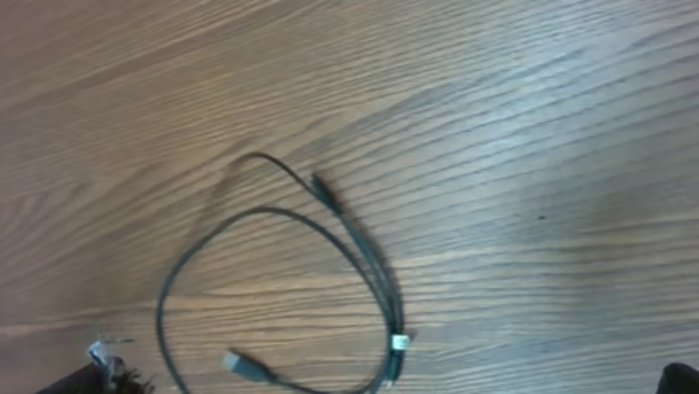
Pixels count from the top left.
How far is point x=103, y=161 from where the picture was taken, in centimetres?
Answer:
Somewhere near 50 cm.
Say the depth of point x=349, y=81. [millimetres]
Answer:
Maybe 398 mm.
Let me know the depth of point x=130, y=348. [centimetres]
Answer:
Around 51 cm.
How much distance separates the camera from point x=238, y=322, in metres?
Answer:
That's 0.46 m.
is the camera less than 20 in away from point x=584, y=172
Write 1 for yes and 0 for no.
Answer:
1
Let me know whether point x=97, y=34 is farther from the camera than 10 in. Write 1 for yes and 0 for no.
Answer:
1
